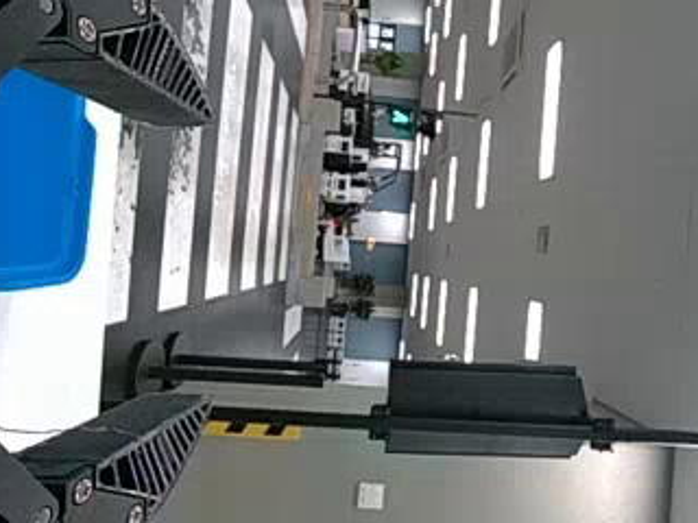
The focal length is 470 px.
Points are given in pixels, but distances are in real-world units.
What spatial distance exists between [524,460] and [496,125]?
449.5cm

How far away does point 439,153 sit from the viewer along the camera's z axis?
26.743ft

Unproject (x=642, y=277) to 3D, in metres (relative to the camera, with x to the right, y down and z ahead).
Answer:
(1.662, 0.093, 2.543)

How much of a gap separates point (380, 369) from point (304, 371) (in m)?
6.596

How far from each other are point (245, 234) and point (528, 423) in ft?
8.926

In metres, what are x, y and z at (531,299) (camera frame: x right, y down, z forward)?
(1.642, 0.345, 4.139)

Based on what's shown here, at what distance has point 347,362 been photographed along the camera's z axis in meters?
9.097

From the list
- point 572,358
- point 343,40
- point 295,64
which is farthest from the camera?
point 343,40

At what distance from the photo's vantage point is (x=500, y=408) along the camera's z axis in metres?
1.567

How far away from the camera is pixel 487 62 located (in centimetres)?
613.9

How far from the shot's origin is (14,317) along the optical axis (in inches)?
14.85

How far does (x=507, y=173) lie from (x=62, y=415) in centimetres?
514.1

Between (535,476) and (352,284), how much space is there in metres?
7.259

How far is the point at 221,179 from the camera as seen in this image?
304.4cm

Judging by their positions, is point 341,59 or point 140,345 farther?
point 341,59

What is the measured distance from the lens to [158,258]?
2250 mm

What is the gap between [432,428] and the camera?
1.514 meters

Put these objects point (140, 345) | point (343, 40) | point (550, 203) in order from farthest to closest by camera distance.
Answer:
1. point (343, 40)
2. point (550, 203)
3. point (140, 345)

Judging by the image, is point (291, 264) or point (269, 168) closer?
point (269, 168)

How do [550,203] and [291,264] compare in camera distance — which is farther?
[291,264]

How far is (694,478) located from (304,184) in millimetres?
4757

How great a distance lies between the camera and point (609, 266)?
114.05 inches

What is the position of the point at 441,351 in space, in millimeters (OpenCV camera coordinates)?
(1376, 1338, 6898)
